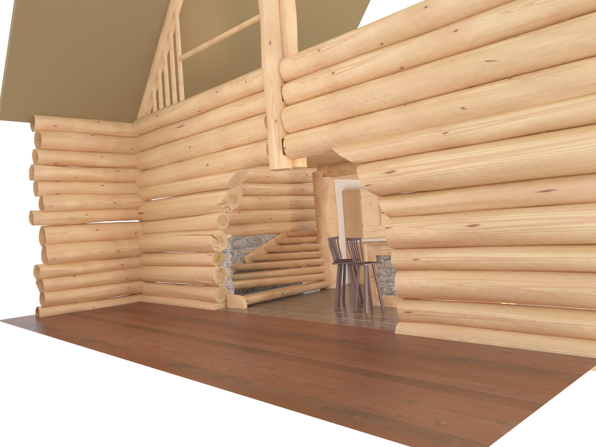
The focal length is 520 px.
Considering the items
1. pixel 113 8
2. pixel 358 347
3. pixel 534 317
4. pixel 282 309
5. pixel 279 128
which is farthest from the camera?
pixel 113 8

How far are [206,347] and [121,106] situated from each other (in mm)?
7429

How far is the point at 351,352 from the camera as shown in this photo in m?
6.34

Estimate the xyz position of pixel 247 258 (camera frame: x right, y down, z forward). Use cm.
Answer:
(-124, 86, 1276)

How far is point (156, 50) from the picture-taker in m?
11.9

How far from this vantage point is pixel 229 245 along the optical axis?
1087 cm

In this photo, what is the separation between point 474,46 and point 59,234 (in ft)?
30.5

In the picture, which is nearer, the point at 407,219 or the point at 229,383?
the point at 229,383

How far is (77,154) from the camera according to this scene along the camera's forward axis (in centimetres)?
1168

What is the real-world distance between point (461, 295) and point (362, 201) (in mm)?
6617

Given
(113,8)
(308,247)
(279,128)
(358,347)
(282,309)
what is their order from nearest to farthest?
(358,347) → (279,128) → (282,309) → (113,8) → (308,247)

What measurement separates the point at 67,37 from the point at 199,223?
466 cm

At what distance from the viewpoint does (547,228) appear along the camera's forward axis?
5748 millimetres

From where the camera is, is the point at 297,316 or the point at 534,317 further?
the point at 297,316

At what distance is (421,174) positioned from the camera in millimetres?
6832

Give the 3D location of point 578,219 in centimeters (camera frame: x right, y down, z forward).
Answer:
(300, -5, 553)

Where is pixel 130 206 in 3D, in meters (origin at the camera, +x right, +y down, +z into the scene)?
(-4.08, -0.42, 12.58)

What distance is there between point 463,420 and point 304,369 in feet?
6.85

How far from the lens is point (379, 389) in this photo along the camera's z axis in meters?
4.90

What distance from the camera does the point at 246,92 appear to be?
965cm

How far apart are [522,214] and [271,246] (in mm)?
7857

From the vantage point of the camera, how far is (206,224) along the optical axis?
423 inches
